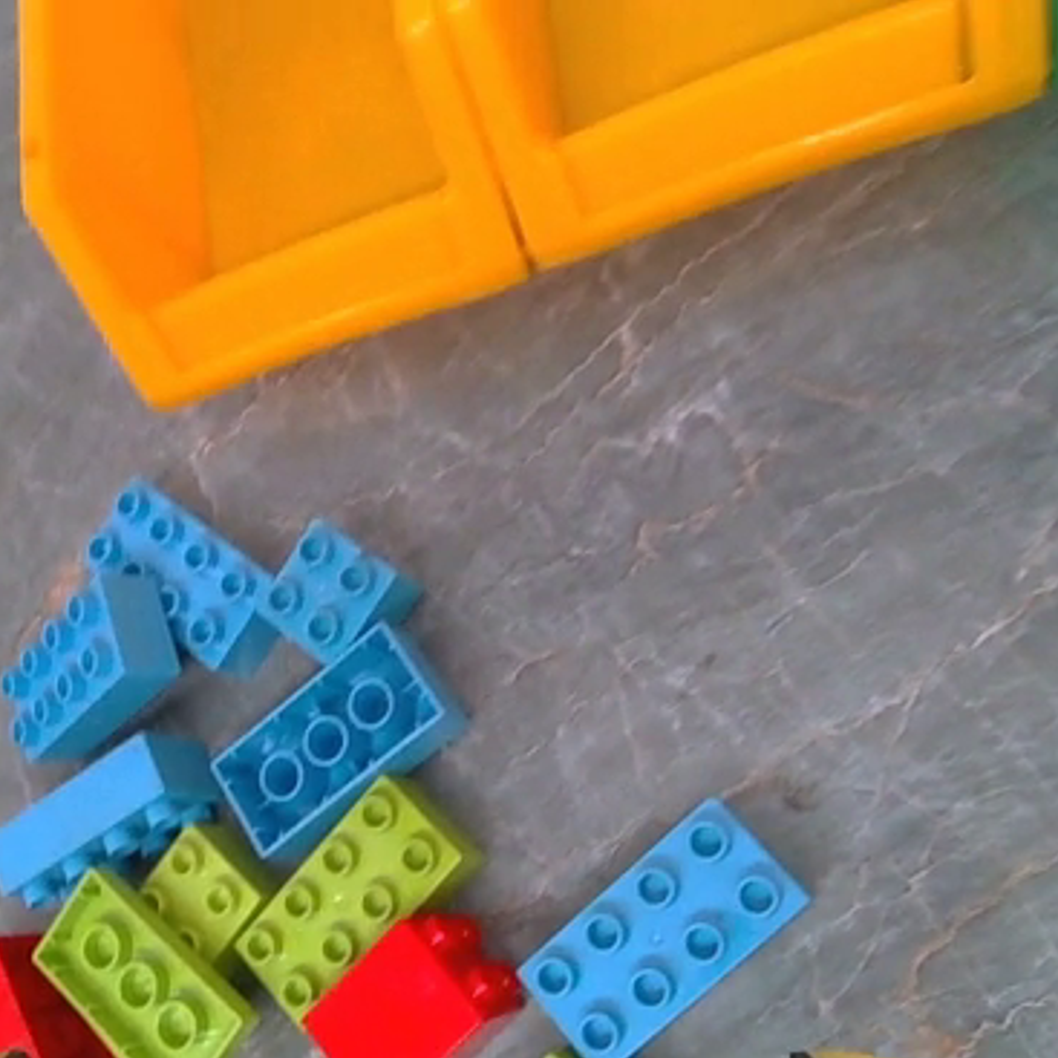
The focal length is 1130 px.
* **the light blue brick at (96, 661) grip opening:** 3.6 centimeters
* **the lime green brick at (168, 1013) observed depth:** 29.9 centimeters
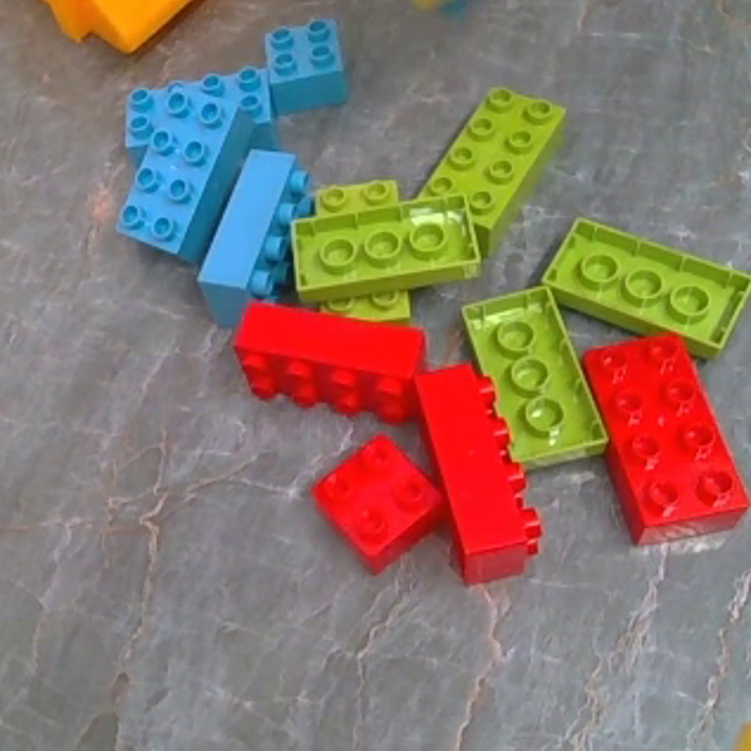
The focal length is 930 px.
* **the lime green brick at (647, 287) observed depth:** 33.0 centimeters
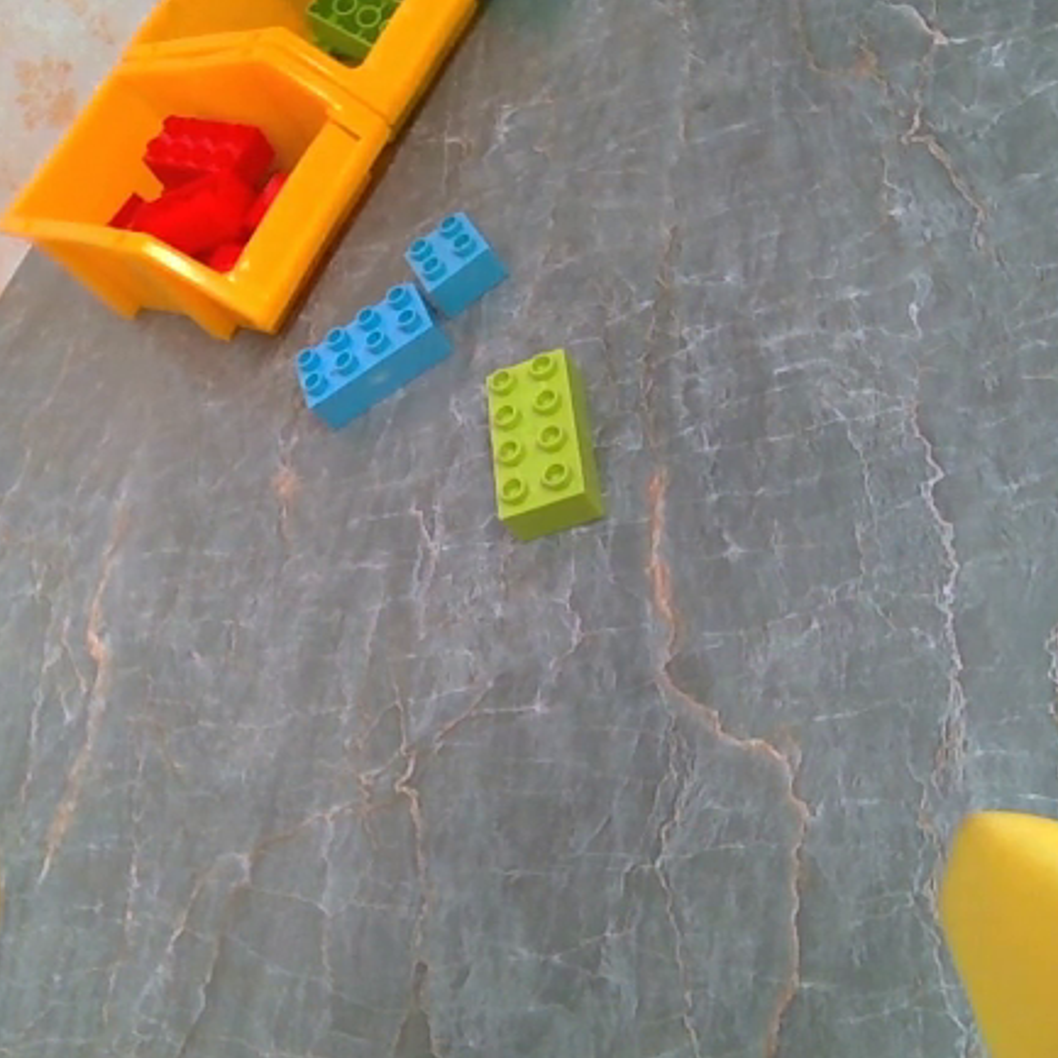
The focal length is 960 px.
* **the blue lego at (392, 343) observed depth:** 39.8 centimeters
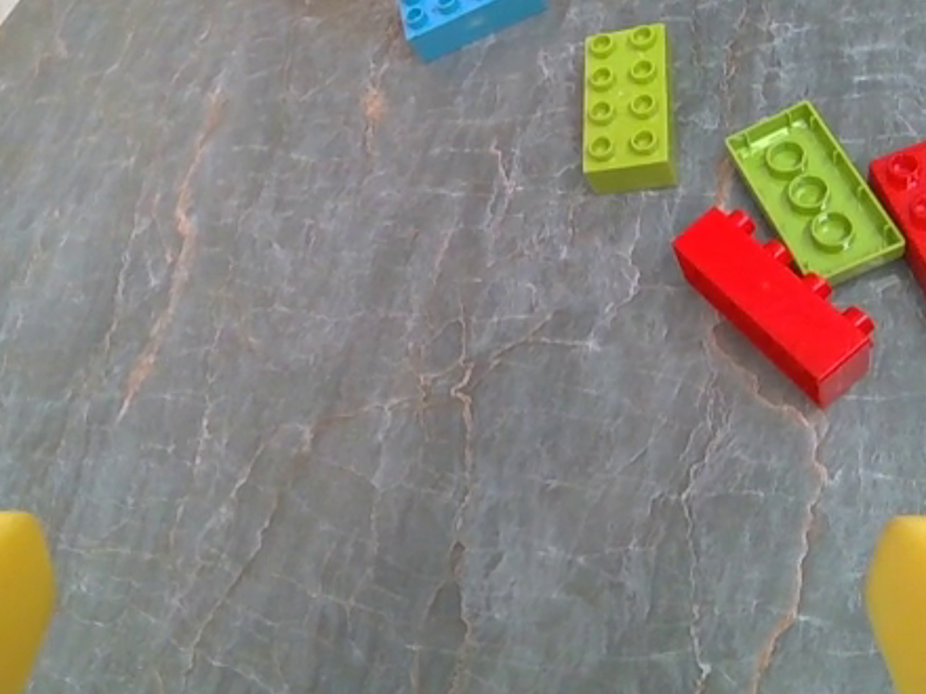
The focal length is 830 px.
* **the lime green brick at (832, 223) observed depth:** 27.5 centimeters
